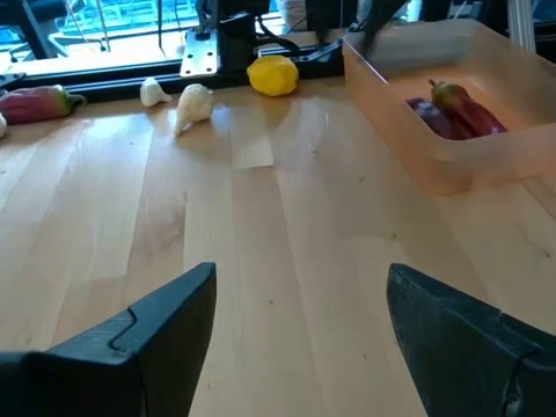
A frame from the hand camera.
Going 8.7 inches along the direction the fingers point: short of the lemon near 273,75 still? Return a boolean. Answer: True
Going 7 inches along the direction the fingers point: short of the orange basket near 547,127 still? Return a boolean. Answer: True
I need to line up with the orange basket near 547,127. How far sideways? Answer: 9.1 inches to the right.
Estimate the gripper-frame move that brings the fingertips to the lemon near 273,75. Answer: 0.4 inches to the left, 2.2 inches up, 16.8 inches forward.
